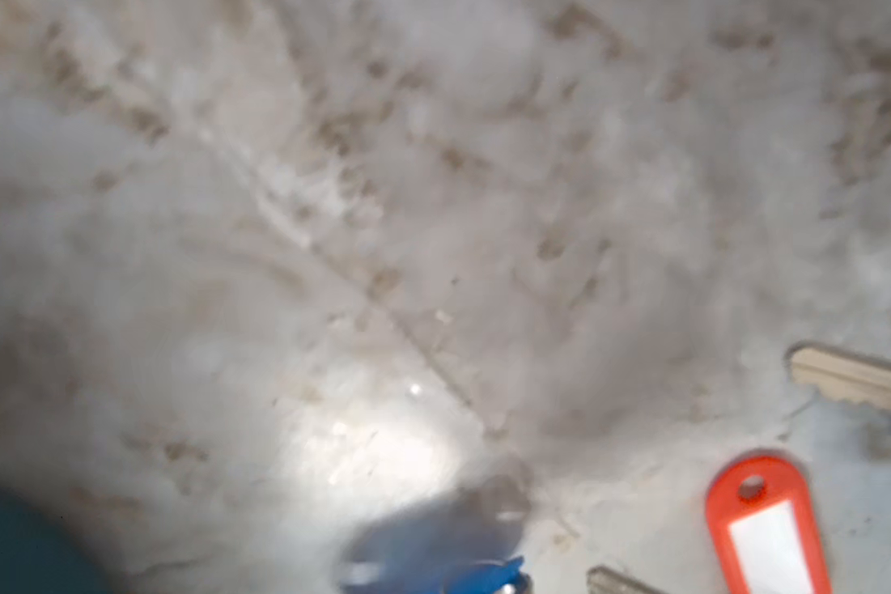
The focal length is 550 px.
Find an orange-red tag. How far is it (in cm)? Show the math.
Pixel: (759, 496)
Endpoints: (720, 561), (818, 533)
Apparent span = sqrt((818 - 720)^2 + (561 - 533)^2) = 102 px
Real span: about 2.2 cm
Distance = focal length * real span / apparent span = 550 * 2.2 / 102 = 11.9 cm
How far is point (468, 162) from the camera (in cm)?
8.9
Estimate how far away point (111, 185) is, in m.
0.089
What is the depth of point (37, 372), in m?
0.103
